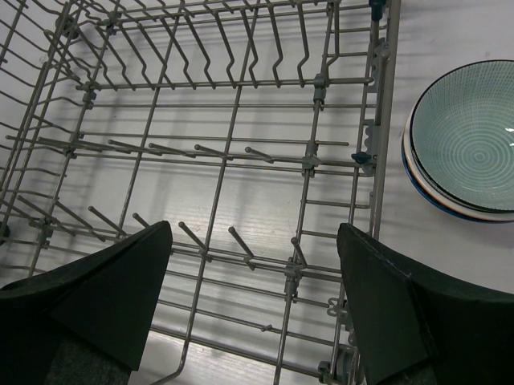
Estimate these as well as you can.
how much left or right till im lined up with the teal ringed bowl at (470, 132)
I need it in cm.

17.3 centimetres right

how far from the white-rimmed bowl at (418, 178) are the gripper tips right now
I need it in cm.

15.0 centimetres

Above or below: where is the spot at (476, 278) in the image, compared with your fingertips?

below

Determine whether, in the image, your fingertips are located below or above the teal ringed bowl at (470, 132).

below

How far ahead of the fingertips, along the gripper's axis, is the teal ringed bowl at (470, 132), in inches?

4.7 inches

